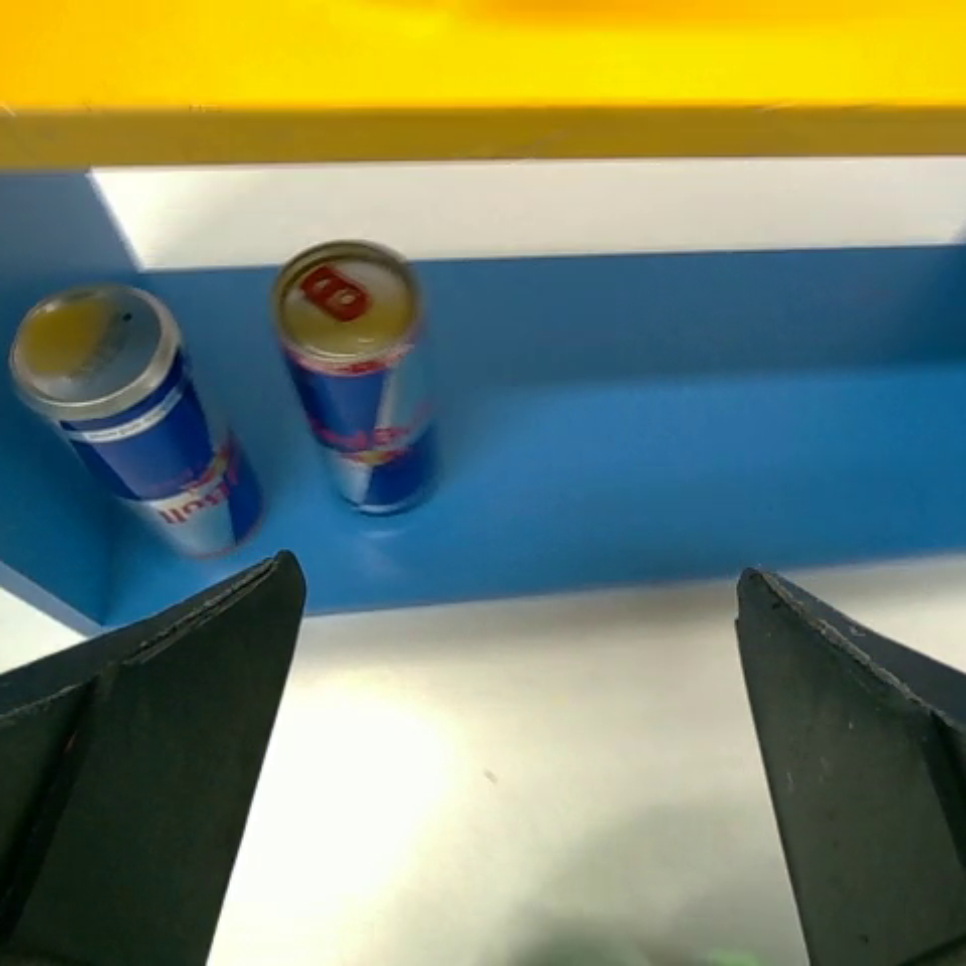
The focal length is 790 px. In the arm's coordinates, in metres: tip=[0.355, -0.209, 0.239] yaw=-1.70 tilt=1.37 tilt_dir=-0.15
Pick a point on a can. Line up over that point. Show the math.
Can: at (97, 353)
Spot straight below the gripper: (470, 763)
Error right in the picture ≈ -0.129 m
Error up in the picture ≈ 0.096 m
Picture right, in the arm's axes = (cos(yaw), sin(yaw)) = (cos(-1.70), sin(-1.70)) = (-0.129, -0.992)
Picture up, in the arm's axes = (-sin(yaw), cos(yaw)) = (0.992, -0.129)
Move = error right * picture right + error up * picture up = -0.129 * (-0.129, -0.992) + 0.096 * (0.992, -0.129) = (0.112, 0.116) m
Target = tip + move = (0.355, -0.209) + (0.112, 0.116) = (0.467, -0.093) m
Distance to move = sqrt(0.112^2 + 0.116^2) = 0.161 m
Lined up before the move (within 0.02 m)? 0.161 >= 0.02, so no
